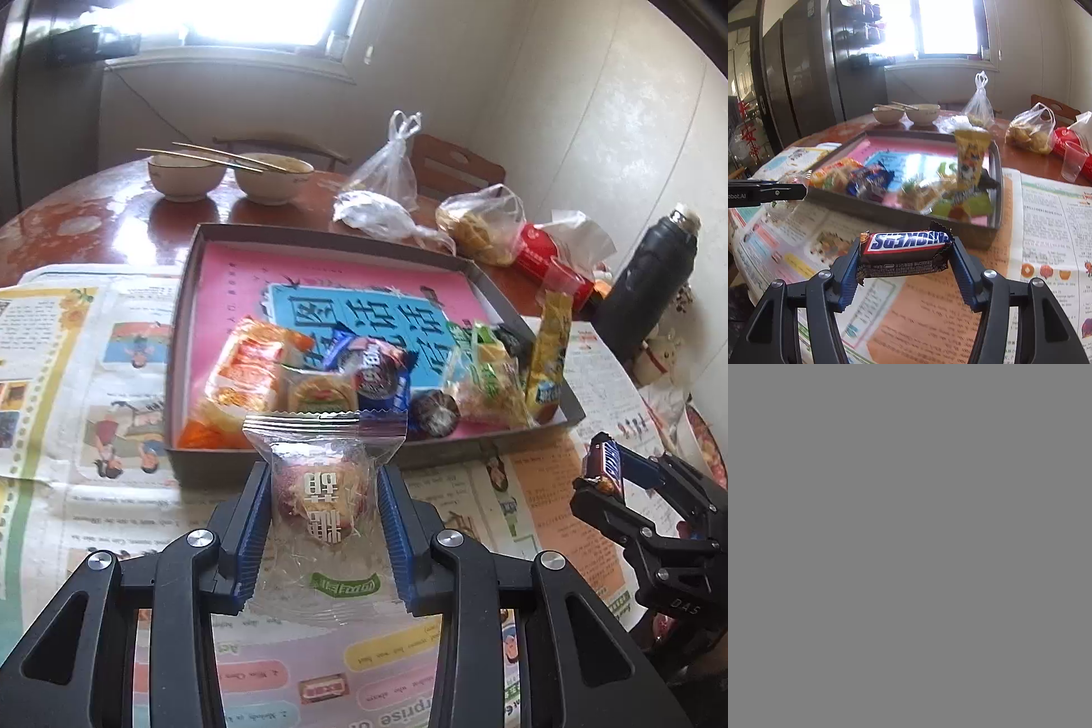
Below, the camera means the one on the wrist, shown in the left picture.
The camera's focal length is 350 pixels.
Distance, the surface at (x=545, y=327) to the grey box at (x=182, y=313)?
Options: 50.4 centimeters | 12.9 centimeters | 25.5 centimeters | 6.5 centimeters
25.5 centimeters
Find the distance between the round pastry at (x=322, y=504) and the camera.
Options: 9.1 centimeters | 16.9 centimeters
9.1 centimeters
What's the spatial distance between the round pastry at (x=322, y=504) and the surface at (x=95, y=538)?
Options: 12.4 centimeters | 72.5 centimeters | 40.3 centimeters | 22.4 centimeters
12.4 centimeters
